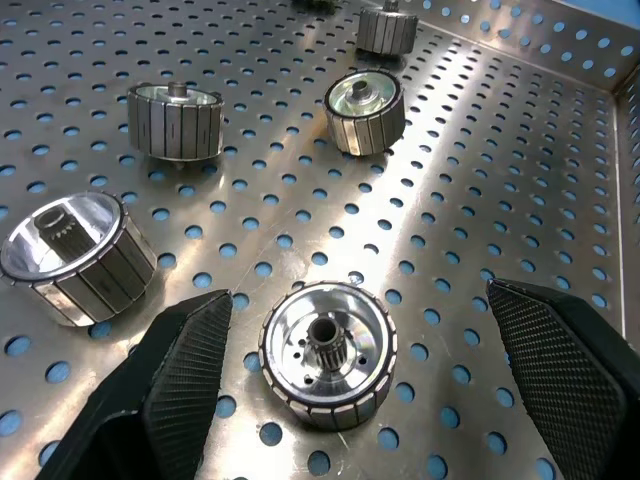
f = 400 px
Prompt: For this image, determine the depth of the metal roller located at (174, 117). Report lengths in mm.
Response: approximately 141 mm

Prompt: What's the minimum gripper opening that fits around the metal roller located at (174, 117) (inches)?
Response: approximately 1.3 in

